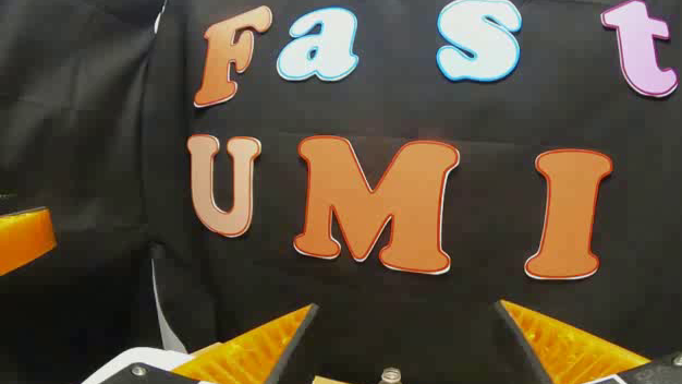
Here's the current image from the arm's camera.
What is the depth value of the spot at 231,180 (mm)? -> 844 mm from the camera.
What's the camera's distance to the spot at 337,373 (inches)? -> 30.6 in.
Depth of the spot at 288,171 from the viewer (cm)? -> Its depth is about 78.6 cm.
